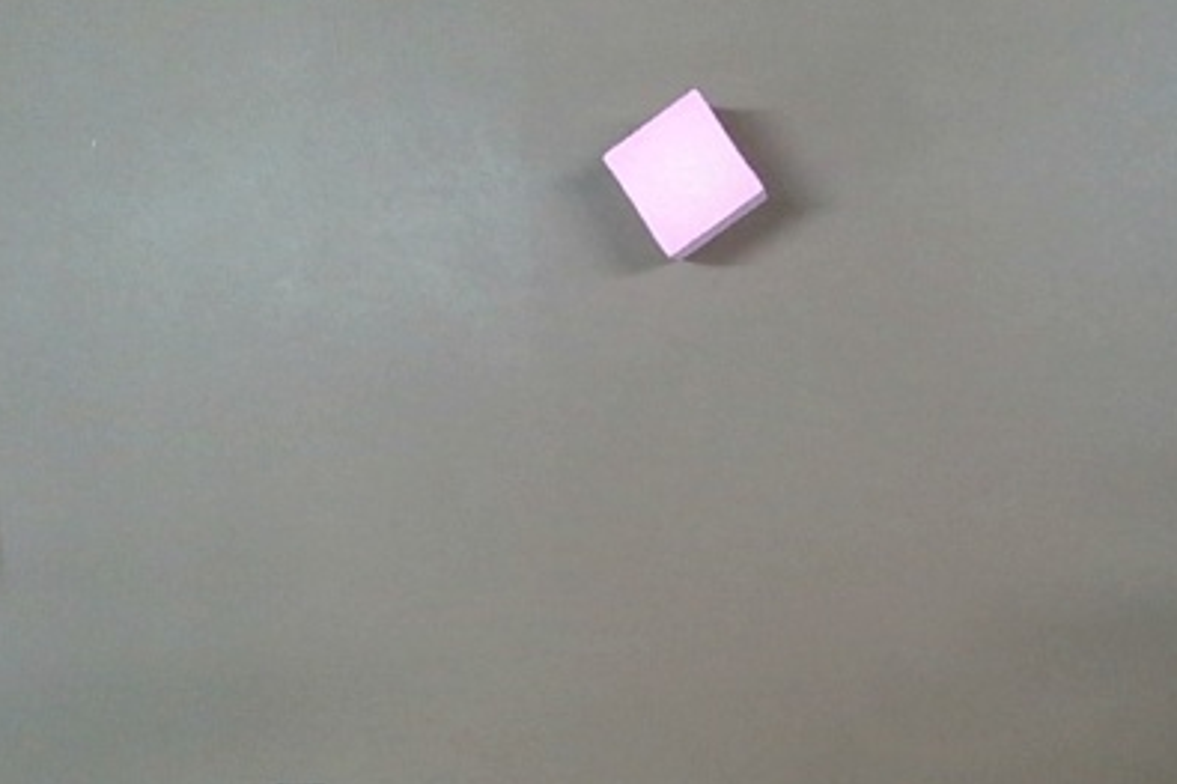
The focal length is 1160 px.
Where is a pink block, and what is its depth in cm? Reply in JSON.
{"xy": [686, 177], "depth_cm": 58.4}
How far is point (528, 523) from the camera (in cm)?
67.1
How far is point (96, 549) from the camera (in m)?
0.69
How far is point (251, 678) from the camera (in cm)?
69.2
